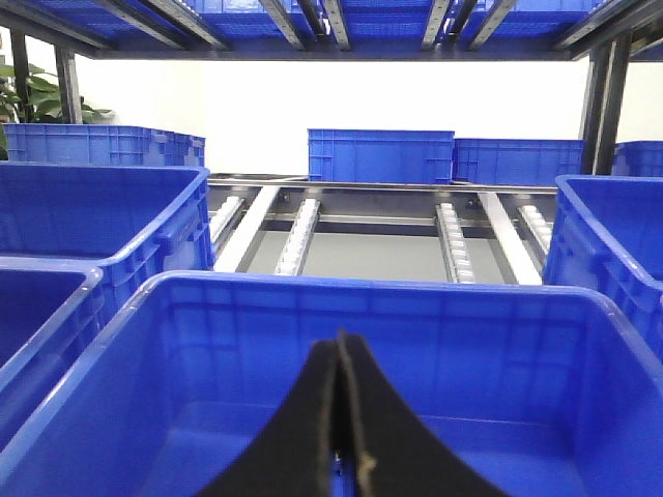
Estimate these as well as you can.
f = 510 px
**Question:** What's the as-the-crow-flies distance from the spot at pixel (10, 128) to the box @ (466, 353) in centimetres? (Use 'missing' if it's out of view.)
**Answer:** Around 153.6 centimeters

**Question:** depth of the spot at pixel (13, 302)
I need it in centimetres.
**Answer:** Around 52.3 centimeters

**Question:** The spot at pixel (332, 159) — depth in centimetres?
**Answer:** Around 141.7 centimeters

